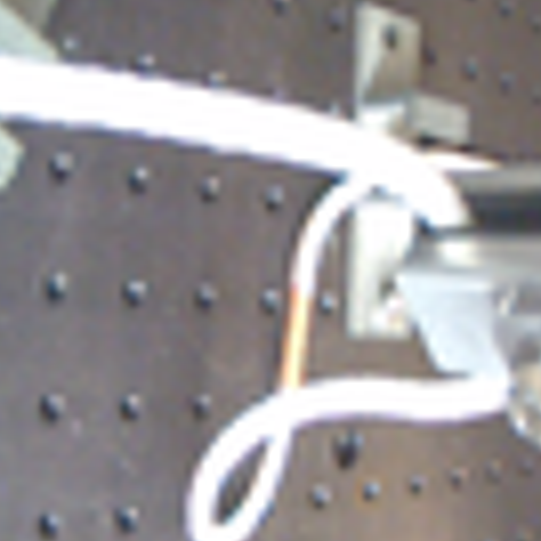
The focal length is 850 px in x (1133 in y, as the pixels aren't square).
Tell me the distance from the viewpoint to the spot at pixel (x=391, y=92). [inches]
It's 11.9 in away.

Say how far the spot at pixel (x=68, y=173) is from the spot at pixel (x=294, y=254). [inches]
Estimated: 3.2 in.

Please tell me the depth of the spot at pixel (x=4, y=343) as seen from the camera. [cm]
That's 21.7 cm.

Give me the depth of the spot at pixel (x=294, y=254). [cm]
It's roughly 27.9 cm from the lens.

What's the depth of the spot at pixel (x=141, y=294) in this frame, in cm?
It's 24.4 cm away.

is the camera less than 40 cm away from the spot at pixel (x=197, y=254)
yes

